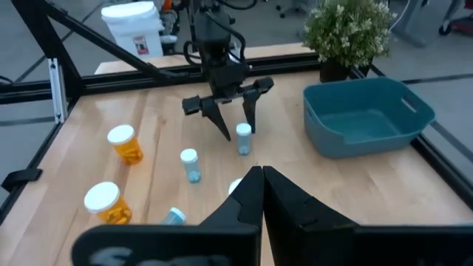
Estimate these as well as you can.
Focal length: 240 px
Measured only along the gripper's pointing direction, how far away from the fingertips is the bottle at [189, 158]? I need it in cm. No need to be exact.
Approximately 24 centimeters.
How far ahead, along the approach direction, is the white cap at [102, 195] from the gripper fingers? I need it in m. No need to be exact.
Something like 0.18 meters.
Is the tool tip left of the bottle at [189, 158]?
Nope
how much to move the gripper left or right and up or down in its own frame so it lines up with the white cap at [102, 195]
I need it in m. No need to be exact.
It's 0.20 meters to the left and 0.14 meters down in the gripper's frame.
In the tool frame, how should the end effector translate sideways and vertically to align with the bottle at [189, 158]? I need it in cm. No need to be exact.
The sideways and vertical offset from the gripper's axis to the bottle at [189, 158] is 9 centimeters to the left and 11 centimeters down.
